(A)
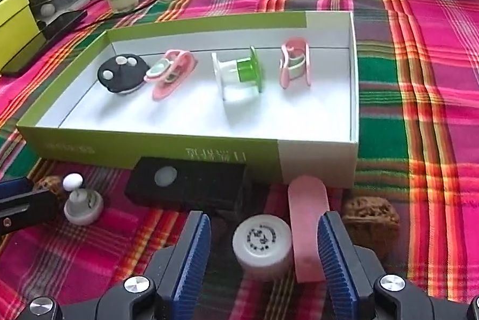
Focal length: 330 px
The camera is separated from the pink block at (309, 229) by 5.3 inches.
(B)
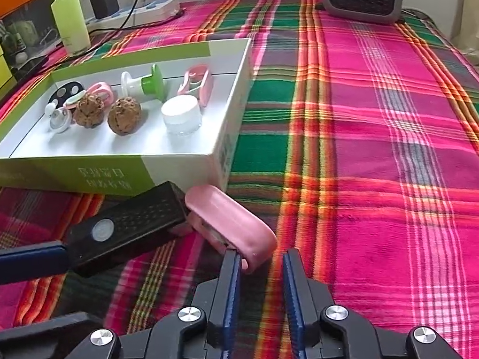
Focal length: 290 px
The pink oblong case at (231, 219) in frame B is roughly 0.8 inches across.
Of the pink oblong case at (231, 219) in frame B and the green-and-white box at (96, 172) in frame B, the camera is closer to the pink oblong case.
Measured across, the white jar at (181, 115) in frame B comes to 1.0 inches.
